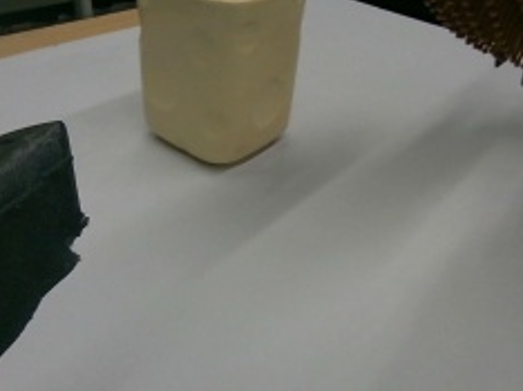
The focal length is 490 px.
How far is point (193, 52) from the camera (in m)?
0.269
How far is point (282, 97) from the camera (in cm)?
31.8
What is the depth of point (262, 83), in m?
0.292
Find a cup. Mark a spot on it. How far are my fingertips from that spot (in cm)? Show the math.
Where the fingertips would meet: at (328, 186), depth ≈ 11.2 cm
Cup: at (220, 5), depth ≈ 24.7 cm
Ahead = object depth − fingertip depth = 24.7 − 11.2 = 13.5 cm
Right of the fingertips ≈ -4.2 cm
Down from the fingertips ≈ -8.4 cm
Distance = √(ahead² + right² + down²) = √(13.5² + (-4.2)² + (-8.4)²) = 16.4 cm
